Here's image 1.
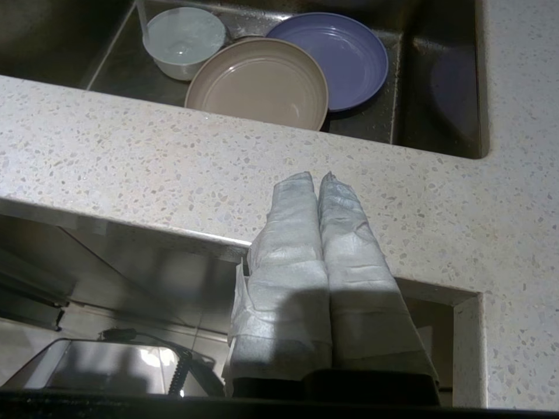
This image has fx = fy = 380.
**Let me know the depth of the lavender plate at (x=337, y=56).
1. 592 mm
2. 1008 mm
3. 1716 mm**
1

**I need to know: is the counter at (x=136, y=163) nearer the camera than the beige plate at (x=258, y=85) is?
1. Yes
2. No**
1

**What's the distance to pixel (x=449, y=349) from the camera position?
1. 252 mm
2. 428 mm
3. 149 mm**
1

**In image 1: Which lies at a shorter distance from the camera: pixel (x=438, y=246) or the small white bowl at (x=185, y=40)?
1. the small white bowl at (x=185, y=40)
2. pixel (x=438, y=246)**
2

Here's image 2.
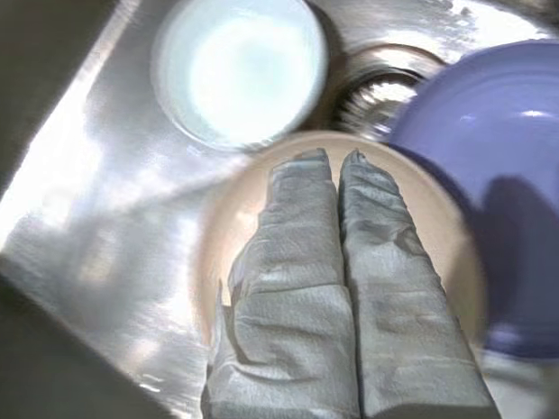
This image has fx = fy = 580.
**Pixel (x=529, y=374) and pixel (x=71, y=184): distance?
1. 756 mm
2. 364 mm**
2

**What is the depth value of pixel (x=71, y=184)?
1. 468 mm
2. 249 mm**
1

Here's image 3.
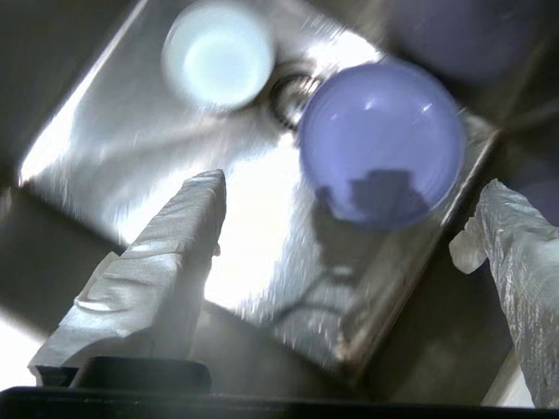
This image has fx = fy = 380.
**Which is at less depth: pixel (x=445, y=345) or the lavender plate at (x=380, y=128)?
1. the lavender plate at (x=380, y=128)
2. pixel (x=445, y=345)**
2

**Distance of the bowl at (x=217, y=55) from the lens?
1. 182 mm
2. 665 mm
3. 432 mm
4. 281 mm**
3

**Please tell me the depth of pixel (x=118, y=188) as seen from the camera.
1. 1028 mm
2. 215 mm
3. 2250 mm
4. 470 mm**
4

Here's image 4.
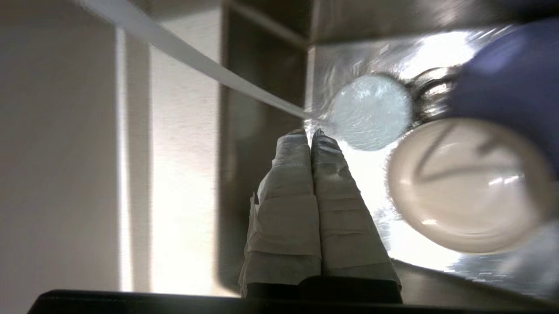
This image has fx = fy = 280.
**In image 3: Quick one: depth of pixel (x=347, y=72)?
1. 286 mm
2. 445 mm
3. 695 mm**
2

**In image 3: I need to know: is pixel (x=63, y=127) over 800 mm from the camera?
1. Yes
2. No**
2

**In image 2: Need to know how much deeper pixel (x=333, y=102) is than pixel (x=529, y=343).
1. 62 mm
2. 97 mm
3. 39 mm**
1

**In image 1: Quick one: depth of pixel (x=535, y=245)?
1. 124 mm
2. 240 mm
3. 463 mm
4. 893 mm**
2

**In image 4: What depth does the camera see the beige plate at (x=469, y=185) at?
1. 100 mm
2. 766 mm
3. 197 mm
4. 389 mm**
4

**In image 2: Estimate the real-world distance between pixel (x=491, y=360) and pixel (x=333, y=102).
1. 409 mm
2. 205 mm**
2

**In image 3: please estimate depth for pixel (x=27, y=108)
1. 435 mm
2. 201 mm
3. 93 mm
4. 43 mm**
1

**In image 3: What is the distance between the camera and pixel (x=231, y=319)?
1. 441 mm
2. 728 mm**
1

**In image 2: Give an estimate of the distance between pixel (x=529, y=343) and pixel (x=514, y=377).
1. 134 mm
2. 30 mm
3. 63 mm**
2

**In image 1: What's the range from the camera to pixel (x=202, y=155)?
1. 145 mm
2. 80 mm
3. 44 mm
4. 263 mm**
4

